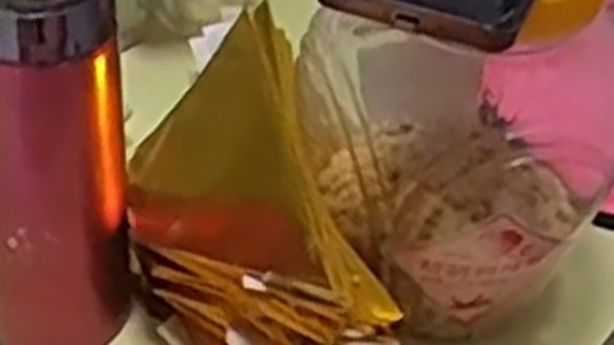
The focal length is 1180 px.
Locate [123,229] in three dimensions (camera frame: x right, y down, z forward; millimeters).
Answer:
(-82, 25, 525)

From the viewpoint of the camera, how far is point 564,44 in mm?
518

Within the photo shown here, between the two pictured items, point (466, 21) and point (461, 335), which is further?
point (461, 335)

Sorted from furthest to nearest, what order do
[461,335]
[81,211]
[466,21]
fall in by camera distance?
[461,335], [81,211], [466,21]

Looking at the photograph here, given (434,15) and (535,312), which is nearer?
(434,15)

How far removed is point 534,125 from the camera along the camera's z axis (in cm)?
58.0

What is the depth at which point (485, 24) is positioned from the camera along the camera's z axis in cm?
40.6

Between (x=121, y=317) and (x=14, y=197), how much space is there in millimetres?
89

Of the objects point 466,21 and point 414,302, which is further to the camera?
point 414,302

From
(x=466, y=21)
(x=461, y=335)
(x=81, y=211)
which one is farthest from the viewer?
(x=461, y=335)

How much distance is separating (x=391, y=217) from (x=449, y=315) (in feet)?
0.237

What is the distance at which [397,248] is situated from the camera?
502 millimetres

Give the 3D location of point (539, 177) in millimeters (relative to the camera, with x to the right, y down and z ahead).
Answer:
(111, 2, 565)

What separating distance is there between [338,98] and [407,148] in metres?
0.043

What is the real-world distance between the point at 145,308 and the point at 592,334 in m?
0.218

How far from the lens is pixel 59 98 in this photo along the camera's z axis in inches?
17.77

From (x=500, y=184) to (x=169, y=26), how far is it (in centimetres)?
26.1

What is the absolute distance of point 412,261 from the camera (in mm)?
503

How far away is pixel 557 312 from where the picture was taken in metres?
0.570

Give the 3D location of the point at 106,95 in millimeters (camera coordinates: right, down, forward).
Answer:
(-81, -31, 476)

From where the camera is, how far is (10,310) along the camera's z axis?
512 mm

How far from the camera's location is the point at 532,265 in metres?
0.500
